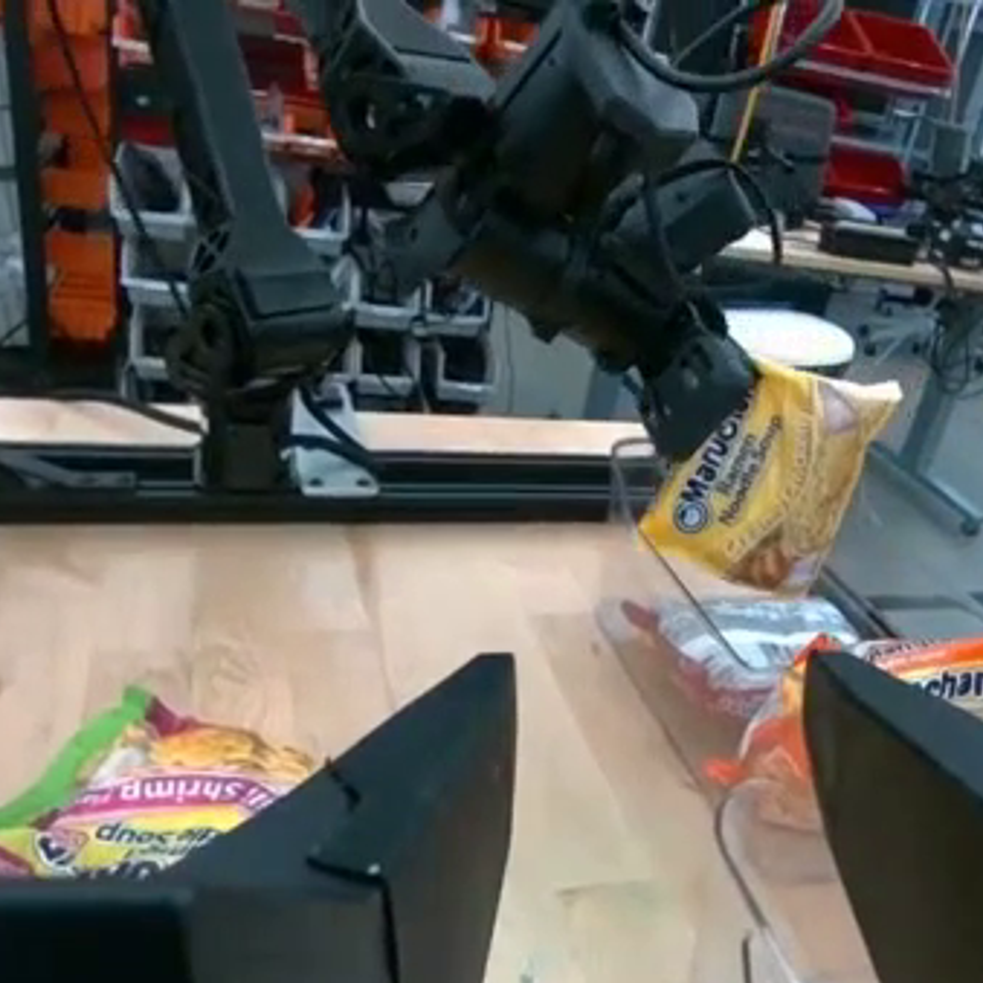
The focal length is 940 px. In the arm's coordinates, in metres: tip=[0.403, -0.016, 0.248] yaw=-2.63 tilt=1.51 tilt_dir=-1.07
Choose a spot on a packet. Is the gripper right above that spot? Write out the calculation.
Packet: pixel (761, 462)
Spot straight below the gripper: below the picture
Offset right in the picture ≈ 0.095 m
Offset up in the picture ≈ 0.330 m
Picture right, in the arm's axes = (cos(yaw), sin(yaw)) = (cos(-2.63), sin(-2.63)) = (-0.872, -0.490)
Picture up, in the arm's axes = (-sin(yaw), cos(yaw)) = (0.490, -0.872)
Move = offset right × picture right + offset up × picture up = 0.095 × (-0.872, -0.490) + 0.330 × (0.490, -0.872) = (0.079, -0.334) m
New position = tip + move = (0.403, -0.016) + (0.079, -0.334) = (0.482, -0.350) m
Length of the move = √(0.079² + (-0.334)²) = 0.343 m
Lined up (within 0.02 m)? 0.343 ≥ 0.02, so no
